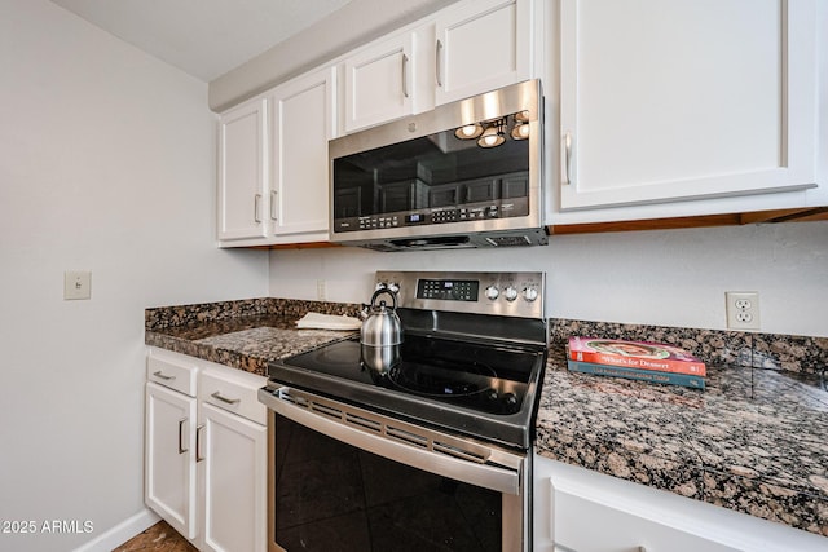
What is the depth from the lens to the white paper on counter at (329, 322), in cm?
151.4
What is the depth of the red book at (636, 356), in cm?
86.3
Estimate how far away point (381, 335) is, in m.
1.212
